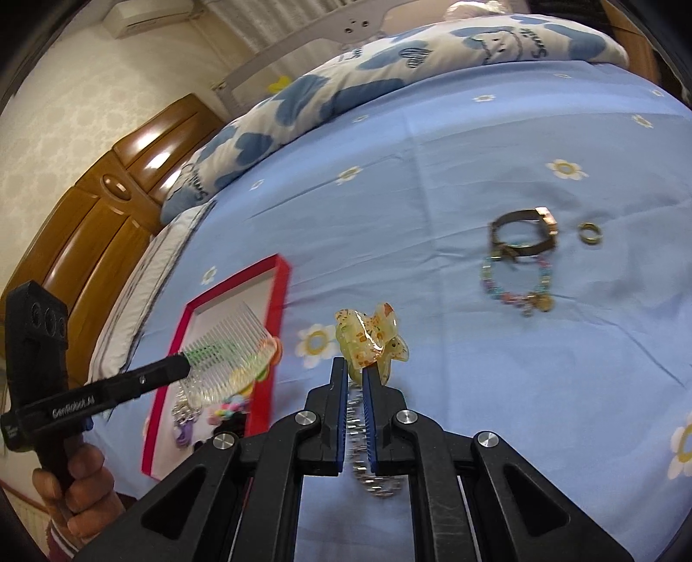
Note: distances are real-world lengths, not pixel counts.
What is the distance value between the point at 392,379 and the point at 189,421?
25.0 centimetres

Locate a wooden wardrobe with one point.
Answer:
[100,225]

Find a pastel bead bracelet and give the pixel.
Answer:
(515, 285)

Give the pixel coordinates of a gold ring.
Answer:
(588, 234)

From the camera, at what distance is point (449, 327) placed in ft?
0.620

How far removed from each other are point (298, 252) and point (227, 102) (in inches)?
66.65

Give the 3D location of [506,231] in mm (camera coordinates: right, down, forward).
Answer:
(139, -59, 207)

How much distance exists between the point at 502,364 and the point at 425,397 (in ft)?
0.186

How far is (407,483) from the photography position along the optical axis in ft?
0.437

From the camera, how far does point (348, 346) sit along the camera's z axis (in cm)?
12.8

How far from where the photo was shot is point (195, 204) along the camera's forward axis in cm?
84.2

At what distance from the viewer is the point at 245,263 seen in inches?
16.25

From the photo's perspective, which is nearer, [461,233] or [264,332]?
[264,332]

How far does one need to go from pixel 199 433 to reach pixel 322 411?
251 mm

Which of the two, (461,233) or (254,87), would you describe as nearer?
(461,233)

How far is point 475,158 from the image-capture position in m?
0.283

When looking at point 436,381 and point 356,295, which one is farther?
point 356,295

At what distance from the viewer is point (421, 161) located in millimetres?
332

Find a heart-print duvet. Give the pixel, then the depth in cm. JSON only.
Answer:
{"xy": [346, 82], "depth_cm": 59.5}

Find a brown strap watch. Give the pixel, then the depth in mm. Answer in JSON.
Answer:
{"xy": [521, 236], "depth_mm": 196}

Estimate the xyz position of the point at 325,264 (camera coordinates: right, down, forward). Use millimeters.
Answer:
(-30, -38, 304)

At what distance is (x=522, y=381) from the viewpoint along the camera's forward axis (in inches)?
5.42
